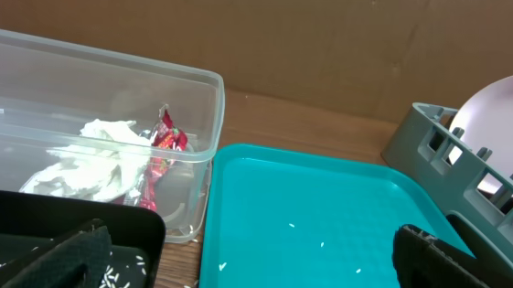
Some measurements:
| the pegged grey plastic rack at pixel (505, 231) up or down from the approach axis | down |
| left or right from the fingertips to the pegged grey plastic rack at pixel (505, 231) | right |
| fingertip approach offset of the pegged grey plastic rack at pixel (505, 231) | 16.8 cm |
